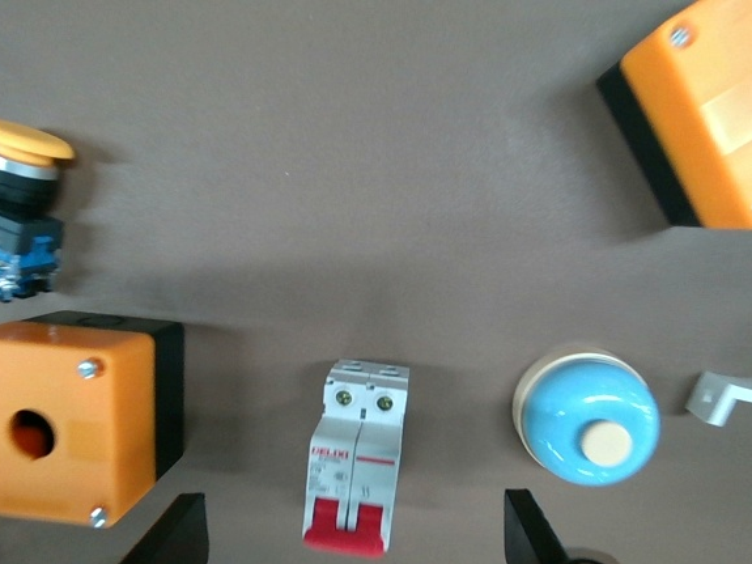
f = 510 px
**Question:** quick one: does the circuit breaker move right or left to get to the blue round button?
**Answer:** right

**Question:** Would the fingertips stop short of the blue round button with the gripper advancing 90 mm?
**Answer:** no

